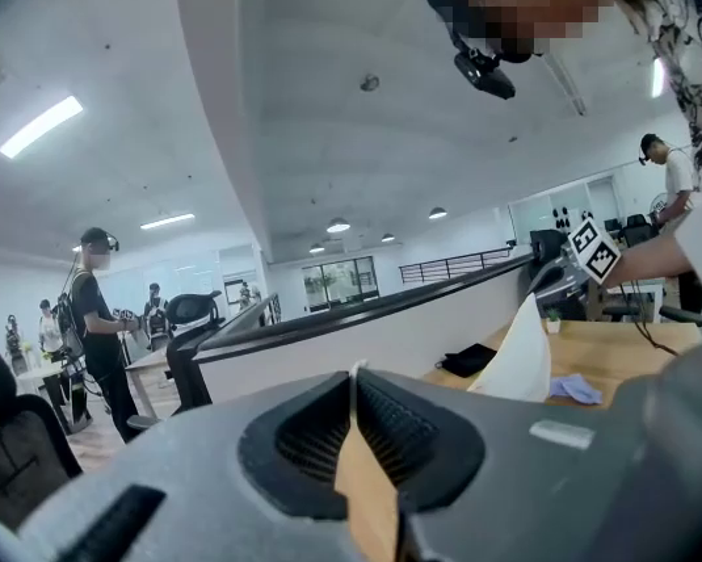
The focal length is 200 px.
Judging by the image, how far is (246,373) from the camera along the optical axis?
1.404ft

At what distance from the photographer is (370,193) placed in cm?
538.4

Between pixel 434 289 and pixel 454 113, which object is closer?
pixel 434 289

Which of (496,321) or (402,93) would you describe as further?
(402,93)

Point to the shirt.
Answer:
(517, 357)

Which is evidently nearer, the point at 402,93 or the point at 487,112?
the point at 402,93

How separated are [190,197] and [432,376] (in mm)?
5321

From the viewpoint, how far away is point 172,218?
3083mm

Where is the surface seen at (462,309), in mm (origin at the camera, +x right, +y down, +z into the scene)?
(414, 107, 681)

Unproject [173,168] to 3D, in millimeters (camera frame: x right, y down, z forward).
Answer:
(-3241, -2038, 2570)

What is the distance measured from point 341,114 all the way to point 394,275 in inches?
218.70

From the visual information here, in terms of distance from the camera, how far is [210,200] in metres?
3.845

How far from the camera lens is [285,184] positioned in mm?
4124

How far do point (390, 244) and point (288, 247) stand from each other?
3.761m

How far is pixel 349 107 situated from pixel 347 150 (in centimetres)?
104.9

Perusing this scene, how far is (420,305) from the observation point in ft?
2.005

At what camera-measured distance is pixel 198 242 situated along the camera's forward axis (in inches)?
160.32

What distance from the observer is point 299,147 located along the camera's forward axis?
3.104m
